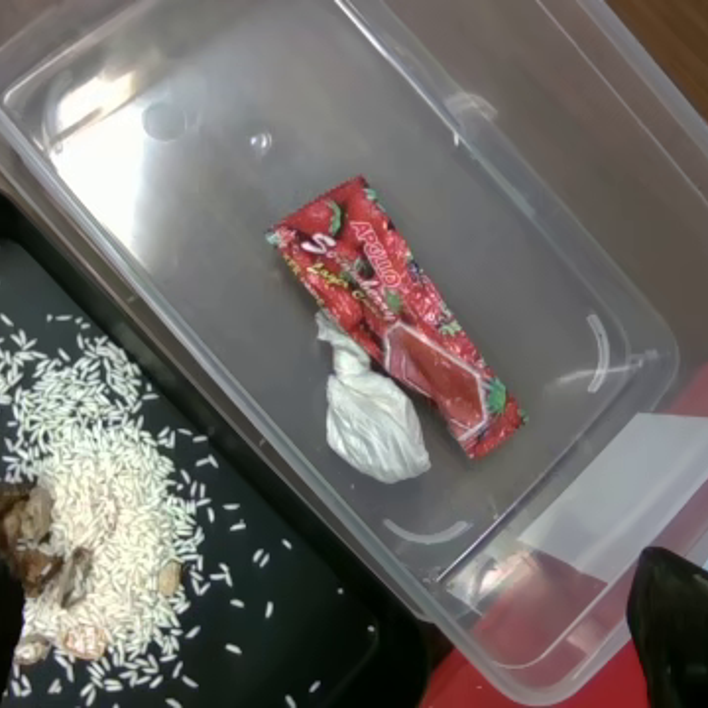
how big is the red snack wrapper lengthwise
I need it in millimetres. About 135 millimeters, I think.
Tell me the distance between the camera and the black tray. I need it in millimetres. I'd say 277 millimeters.
